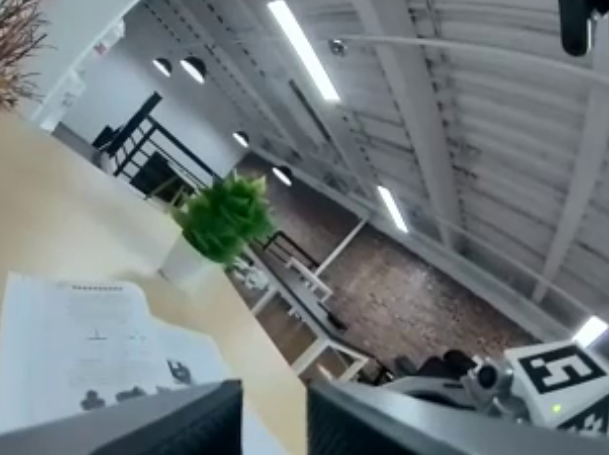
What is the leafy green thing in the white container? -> A potted plant
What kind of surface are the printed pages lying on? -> They are lying on a light wood-coloured tabletop.
40 cm wide hole, the green plant seen at (227, 217) pass or not -> Yes
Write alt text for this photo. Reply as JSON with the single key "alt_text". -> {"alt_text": "Tilted view from a gripper of a light wooden table with printed papers and a small potted plant, in a large room with a brick wall and a white beamed ceiling."}
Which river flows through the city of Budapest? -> The Danube flows through Budapest.
